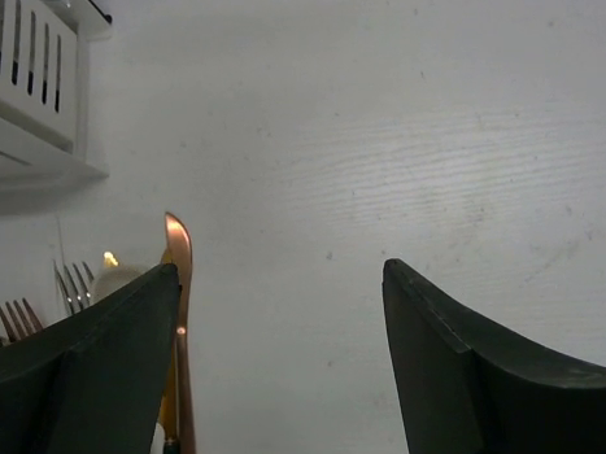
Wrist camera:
For someone looking through this camera's viewfinder, is the fork at column 26, row 322 on their right or left?
A: right
B: left
Answer: B
With respect to the fork at column 26, row 322, does a rightward slide of the gripper in the camera image move it toward it or away from it?
A: toward it
B: away from it
Answer: B
